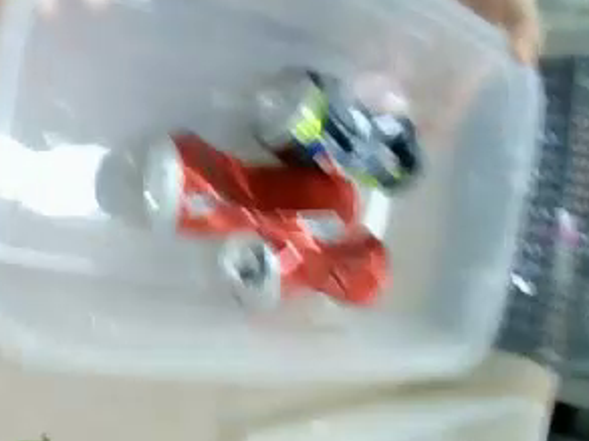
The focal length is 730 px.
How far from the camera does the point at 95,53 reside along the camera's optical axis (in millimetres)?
366

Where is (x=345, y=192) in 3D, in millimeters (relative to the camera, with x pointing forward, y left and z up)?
(418, -30, 16)

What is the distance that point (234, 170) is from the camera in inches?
15.69

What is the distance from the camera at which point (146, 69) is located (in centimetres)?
38.3

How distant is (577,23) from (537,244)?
0.50m

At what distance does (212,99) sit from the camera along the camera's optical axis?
40.8 cm

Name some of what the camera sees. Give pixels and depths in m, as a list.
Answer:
- crushed red cans (279, 210): 0.402 m

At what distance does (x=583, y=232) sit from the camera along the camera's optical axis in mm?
713

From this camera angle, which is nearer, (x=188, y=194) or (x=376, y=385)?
(x=188, y=194)

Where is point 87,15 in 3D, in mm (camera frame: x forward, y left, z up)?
(359, 104, 108)

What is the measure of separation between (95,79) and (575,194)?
1.648ft

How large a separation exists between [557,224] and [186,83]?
428 millimetres

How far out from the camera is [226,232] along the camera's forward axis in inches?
15.75

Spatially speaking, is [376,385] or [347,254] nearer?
[347,254]

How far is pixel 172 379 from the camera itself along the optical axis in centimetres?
53.0

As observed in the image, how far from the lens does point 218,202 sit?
1.260ft

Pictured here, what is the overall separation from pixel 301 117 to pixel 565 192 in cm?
38.4
